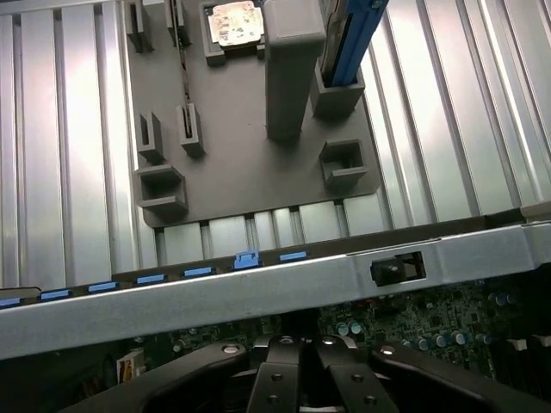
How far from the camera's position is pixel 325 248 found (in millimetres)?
278

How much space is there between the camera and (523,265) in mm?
123

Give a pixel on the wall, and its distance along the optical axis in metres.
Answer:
(257, 297), 0.121 metres

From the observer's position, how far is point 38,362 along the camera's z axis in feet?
0.574

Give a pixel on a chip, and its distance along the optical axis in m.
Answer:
[233,21], 0.314 m

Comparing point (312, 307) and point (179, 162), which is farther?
point (179, 162)

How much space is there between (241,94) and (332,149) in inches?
4.22

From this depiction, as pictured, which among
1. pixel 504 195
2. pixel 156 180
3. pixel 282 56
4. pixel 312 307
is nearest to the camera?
pixel 312 307

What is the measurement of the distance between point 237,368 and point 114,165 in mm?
263

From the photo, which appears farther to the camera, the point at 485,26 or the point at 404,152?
the point at 485,26

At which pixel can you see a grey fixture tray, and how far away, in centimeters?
[240,163], 30.6 centimeters

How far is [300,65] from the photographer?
196mm

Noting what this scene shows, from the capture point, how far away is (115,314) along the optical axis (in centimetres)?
12.0

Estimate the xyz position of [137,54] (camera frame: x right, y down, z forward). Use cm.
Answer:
(-13.4, -15.2, 32.7)

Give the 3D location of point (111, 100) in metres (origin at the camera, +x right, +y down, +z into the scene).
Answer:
(-0.156, -0.106, 0.322)

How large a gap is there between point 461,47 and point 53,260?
429 mm

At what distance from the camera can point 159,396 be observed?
0.080m

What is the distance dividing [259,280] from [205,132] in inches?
8.65

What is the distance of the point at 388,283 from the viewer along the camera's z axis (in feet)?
0.405

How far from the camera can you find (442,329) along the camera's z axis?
0.862 ft
